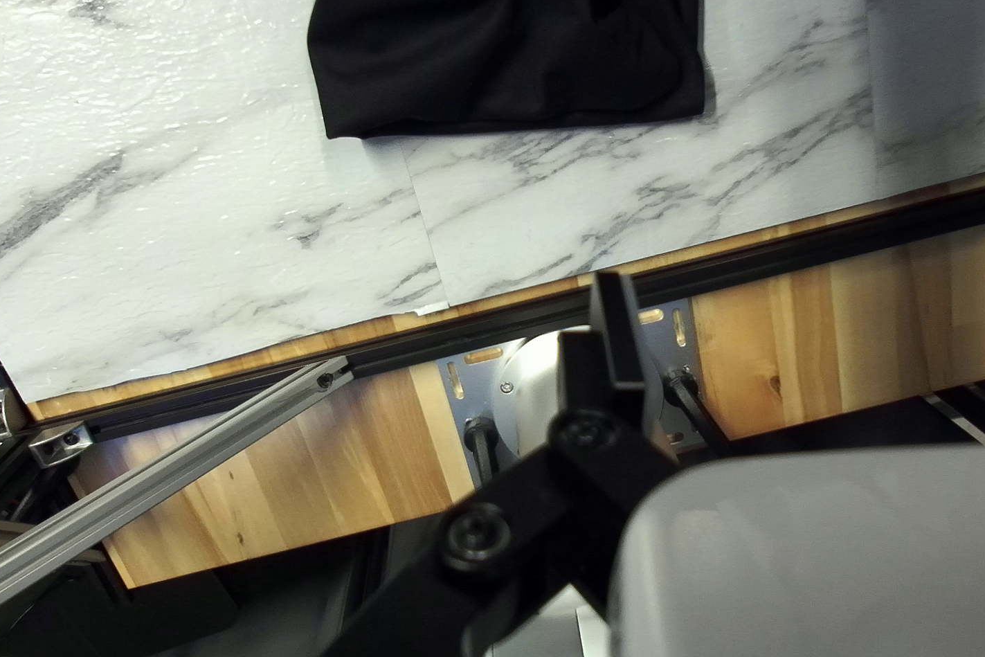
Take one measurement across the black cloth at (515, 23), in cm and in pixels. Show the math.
Real size ~ 23.4 cm
Endpoints: (311, 23), (698, 23)
Apparent size = 698 - 311 = 387 px
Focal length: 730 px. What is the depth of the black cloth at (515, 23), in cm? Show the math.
Distance from the camera = focal length * real size / apparent size = 730 * 23.4 / 387 = 44.1 cm
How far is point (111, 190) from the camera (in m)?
0.464
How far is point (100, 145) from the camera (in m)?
0.453
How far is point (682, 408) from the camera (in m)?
0.543
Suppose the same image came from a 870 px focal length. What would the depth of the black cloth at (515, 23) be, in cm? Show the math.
Distance from the camera = focal length * real size / apparent size = 870 * 23.4 / 387 = 52.6 cm
